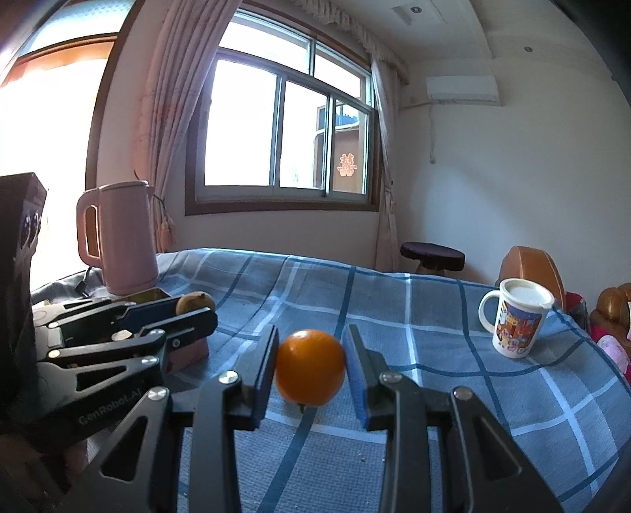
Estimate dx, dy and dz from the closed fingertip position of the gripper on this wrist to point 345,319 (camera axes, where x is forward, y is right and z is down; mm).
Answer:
(230, 56, 38)

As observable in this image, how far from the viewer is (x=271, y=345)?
0.102 meters

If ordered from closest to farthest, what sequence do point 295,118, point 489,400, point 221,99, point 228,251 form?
point 489,400
point 228,251
point 221,99
point 295,118

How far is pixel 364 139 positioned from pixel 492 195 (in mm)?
1403

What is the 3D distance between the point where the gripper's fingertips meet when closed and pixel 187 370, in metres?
0.184

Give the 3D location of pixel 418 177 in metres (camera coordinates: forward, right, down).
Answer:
(2.271, 1.191, -0.998)

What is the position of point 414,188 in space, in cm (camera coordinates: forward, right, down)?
(233.8, 115.8, -88.2)

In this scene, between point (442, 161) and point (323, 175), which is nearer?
point (323, 175)

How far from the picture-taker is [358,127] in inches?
82.46

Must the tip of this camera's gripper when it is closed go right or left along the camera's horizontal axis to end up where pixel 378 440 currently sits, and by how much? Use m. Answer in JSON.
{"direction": "right", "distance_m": 0.058}

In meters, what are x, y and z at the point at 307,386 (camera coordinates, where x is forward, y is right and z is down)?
(0.101, 0.000, 0.053)

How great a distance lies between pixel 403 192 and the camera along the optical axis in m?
2.447

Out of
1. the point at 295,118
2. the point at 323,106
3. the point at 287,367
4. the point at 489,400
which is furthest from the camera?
the point at 323,106

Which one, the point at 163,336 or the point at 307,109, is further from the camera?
the point at 307,109

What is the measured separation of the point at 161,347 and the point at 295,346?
2.71 inches

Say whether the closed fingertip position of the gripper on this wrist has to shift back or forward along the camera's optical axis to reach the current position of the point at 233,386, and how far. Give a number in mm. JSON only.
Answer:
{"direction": "back", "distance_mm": 58}

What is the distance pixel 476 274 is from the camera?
78.90 inches

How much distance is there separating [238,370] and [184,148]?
1.289m

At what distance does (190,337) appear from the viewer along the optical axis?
124 mm

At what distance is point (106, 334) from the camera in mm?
118

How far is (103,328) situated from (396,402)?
174 mm

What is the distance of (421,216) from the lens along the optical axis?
2349 millimetres

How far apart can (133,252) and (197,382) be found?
0.339 m

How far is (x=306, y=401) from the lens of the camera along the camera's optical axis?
0.103 meters

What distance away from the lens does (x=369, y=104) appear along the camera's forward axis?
203.5 cm
